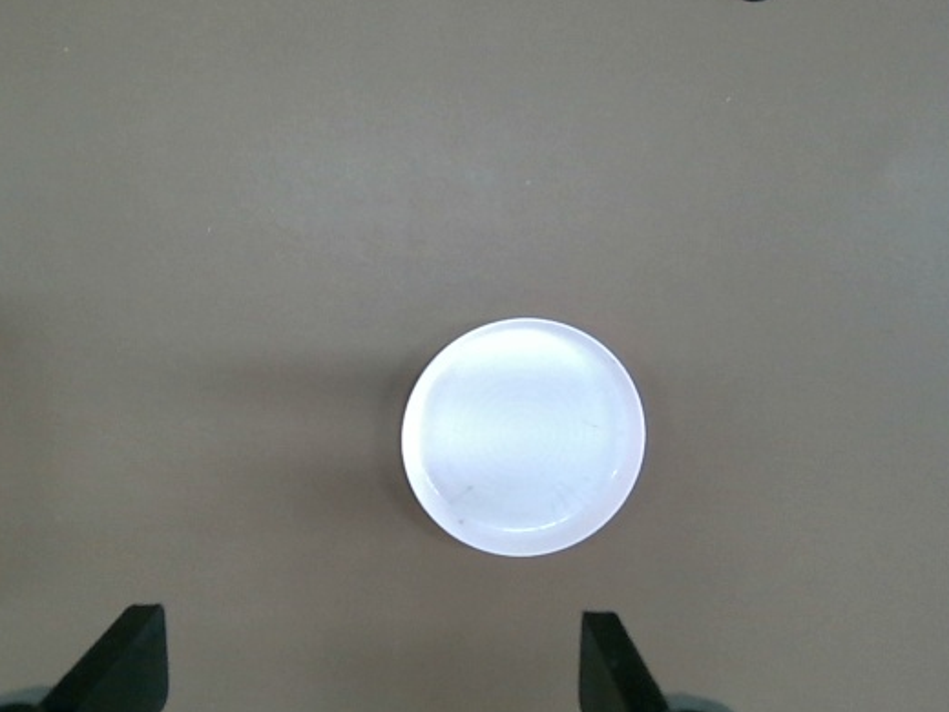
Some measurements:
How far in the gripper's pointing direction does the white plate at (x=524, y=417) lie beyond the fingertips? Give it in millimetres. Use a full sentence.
Projected onto the approach axis, the distance from the fingertips to the white plate at (x=524, y=417) comes to 383 millimetres.
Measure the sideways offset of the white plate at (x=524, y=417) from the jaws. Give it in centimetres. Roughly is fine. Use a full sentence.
Centering the tool tip on the white plate at (x=524, y=417) calls for a sideways translation of 9 centimetres to the right.
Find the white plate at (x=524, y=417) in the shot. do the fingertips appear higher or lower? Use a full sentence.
In the shot, the fingertips appear lower than the white plate at (x=524, y=417).
